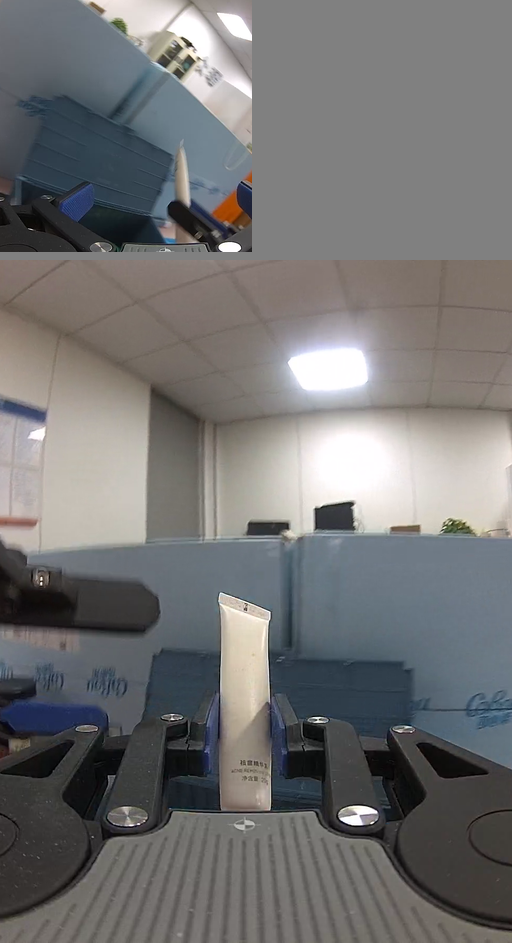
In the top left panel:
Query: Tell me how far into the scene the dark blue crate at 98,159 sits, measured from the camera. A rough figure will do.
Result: 10 inches
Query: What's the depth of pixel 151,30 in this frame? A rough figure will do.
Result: 148 inches
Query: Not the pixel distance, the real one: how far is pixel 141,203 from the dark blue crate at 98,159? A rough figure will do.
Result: 4 inches
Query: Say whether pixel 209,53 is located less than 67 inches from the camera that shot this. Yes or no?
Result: no
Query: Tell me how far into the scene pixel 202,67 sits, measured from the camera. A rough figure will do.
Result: 172 inches
